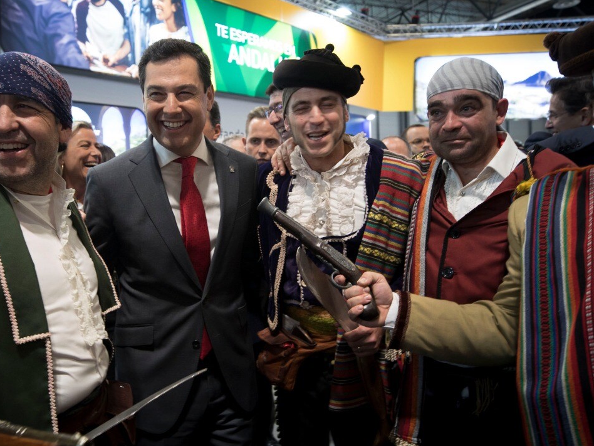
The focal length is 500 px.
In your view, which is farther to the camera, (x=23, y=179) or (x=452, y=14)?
(x=452, y=14)

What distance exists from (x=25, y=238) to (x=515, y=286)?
1.60 m

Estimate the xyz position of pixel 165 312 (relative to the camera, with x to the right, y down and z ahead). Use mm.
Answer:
(-549, 374, 2025)

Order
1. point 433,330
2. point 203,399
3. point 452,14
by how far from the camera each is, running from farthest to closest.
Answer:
point 452,14
point 203,399
point 433,330

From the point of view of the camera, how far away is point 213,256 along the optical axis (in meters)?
2.09

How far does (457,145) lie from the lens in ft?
6.95

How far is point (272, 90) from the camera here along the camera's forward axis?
12.8 ft

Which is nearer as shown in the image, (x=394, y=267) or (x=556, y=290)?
(x=556, y=290)

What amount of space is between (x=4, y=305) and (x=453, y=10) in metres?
20.5

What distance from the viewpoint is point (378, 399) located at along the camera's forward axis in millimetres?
2102

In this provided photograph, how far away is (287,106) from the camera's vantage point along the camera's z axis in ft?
8.21

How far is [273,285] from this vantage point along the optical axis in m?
2.31

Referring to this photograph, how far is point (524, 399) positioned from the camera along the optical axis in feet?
5.06

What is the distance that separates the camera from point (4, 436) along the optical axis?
921mm

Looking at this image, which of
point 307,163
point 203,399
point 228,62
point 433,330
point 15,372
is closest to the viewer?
point 15,372

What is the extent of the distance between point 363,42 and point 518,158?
1054 cm

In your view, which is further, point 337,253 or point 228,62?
point 228,62

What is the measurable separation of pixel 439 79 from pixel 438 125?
20 centimetres

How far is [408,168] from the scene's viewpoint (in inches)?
91.6

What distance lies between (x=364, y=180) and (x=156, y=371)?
125cm

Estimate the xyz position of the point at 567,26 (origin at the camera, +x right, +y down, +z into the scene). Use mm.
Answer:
(5922, -4289, 12217)

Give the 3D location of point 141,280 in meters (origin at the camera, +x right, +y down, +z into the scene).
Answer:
(-0.65, 0.24, 2.04)

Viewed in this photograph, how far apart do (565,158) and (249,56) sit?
24.5ft
